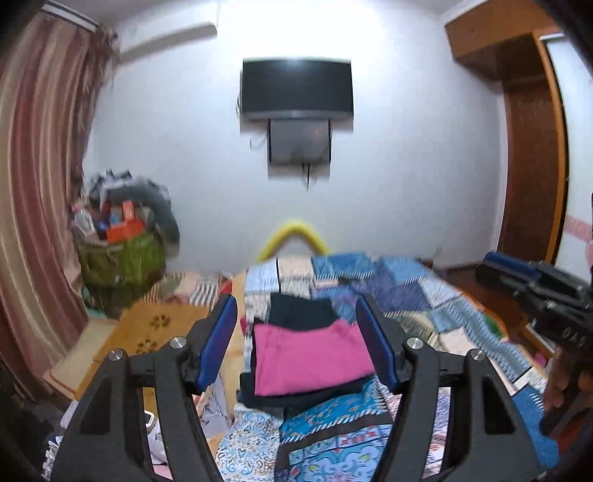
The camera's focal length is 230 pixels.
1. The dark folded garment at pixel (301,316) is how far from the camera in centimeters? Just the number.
58
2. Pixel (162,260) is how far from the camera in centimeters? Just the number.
151
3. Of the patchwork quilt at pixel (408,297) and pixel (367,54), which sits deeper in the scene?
pixel (367,54)
